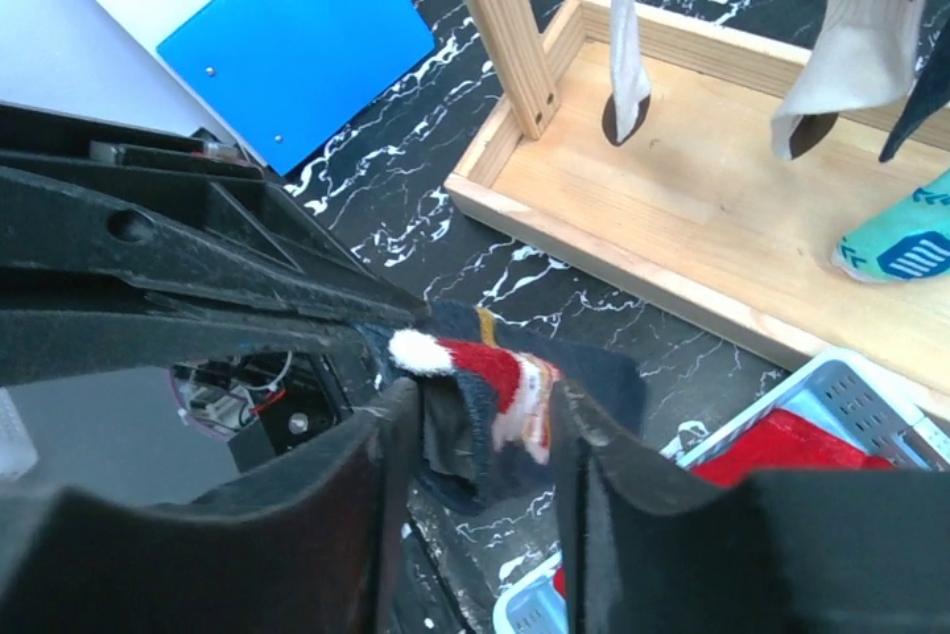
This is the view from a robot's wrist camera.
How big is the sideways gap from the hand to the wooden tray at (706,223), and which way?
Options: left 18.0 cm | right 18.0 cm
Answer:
right 18.0 cm
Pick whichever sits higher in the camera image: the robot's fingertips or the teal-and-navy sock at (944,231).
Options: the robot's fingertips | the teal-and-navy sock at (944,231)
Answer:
the teal-and-navy sock at (944,231)
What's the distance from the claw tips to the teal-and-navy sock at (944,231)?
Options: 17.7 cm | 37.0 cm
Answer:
37.0 cm
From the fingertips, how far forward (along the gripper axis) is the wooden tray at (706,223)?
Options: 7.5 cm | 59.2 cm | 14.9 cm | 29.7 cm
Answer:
29.7 cm
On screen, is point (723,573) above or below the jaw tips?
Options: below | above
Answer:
below
